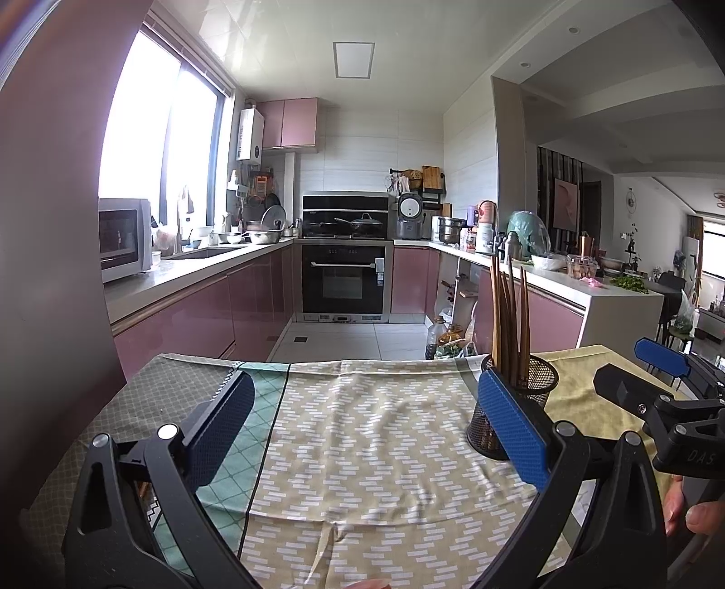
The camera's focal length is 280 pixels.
Camera distance of the point at (x=365, y=246), in cm?
About 251 centimetres
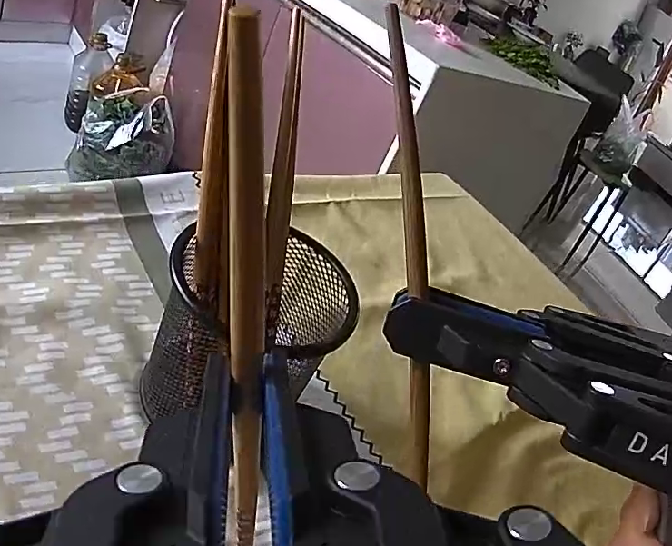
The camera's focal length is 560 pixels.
Camera distance of the point at (x=525, y=188), in cm?
About 128 centimetres
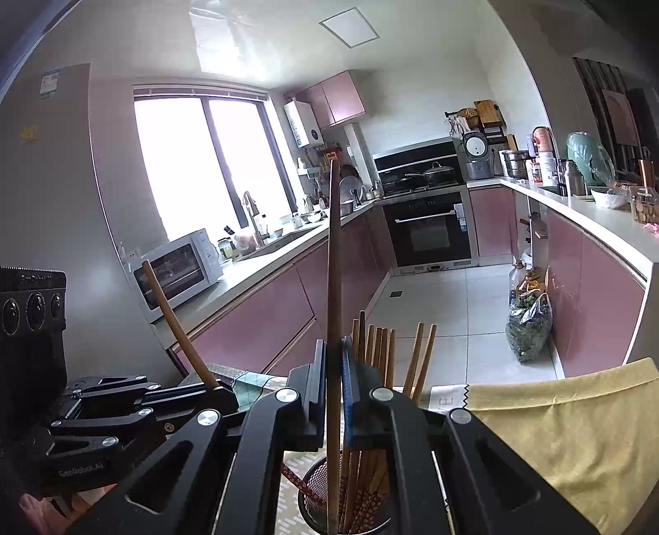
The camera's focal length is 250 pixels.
Camera distance of the point at (x=237, y=195), in cm?
About 181 centimetres
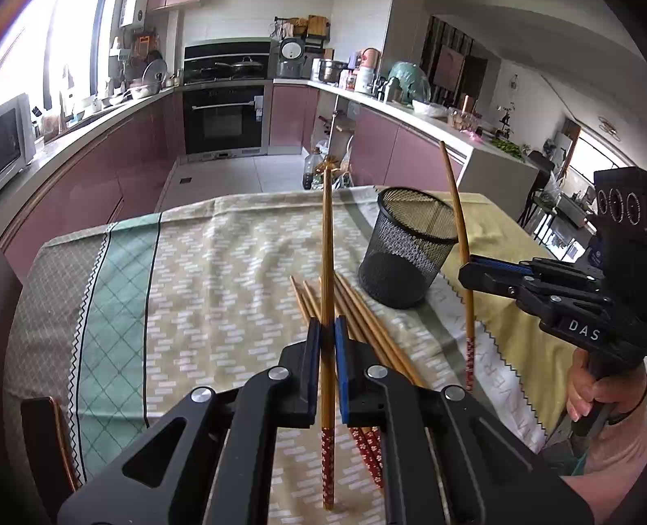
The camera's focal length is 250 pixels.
Camera distance of the point at (x=155, y=195), in cm?
About 138 centimetres
